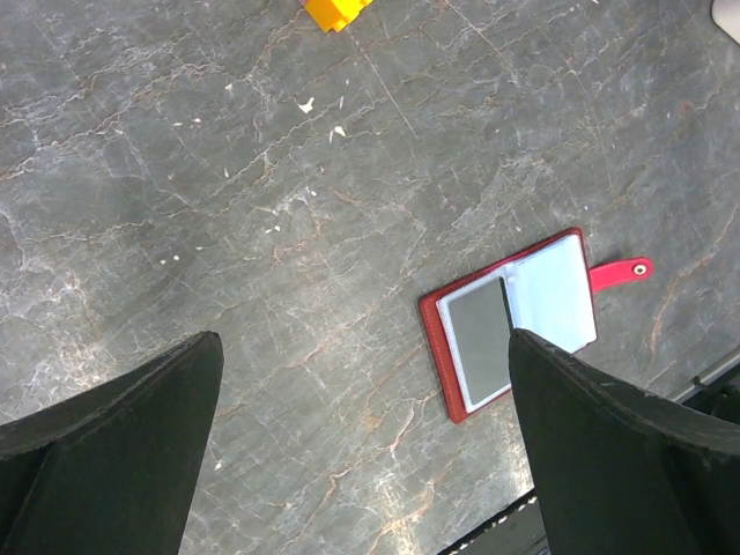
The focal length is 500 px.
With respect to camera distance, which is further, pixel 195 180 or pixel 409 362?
pixel 409 362

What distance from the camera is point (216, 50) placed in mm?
277

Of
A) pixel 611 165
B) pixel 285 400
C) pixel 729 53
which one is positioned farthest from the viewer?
pixel 729 53

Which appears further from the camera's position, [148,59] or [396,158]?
[396,158]

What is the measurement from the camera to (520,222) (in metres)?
0.38

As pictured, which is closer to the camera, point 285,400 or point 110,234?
point 110,234

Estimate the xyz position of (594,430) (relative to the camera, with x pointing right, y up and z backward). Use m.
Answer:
(0.041, -0.028, -0.091)

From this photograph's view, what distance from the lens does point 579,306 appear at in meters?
0.41

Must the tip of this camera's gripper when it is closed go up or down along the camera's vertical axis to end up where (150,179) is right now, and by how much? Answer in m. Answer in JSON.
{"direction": "up", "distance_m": 0.072}

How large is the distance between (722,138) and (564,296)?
0.801 ft

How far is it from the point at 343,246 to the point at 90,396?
0.776 ft

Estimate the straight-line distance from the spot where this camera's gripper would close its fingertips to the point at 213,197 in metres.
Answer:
0.18

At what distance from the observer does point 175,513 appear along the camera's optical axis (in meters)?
0.11

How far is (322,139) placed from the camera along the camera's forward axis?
0.31 metres

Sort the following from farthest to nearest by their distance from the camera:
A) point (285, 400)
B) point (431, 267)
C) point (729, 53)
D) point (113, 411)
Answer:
point (729, 53), point (431, 267), point (285, 400), point (113, 411)

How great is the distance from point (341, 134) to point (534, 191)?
0.16 metres

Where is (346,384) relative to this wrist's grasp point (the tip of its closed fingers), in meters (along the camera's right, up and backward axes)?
(-0.014, -0.054, -0.191)

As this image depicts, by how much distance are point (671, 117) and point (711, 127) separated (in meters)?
0.06

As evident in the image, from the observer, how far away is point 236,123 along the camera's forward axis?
11.28 inches

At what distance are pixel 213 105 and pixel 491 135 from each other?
194mm

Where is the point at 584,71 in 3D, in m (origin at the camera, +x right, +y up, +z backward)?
(0.168, 0.162, -0.390)

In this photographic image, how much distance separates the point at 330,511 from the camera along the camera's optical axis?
0.35m

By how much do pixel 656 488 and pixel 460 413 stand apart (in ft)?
1.03

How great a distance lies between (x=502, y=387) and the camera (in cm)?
38.8

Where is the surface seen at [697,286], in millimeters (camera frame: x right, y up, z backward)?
(323, -8, -489)

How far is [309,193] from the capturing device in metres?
0.31

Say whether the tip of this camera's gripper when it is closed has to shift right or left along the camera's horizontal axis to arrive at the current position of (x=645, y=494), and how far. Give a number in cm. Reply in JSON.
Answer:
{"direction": "right", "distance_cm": 4.4}
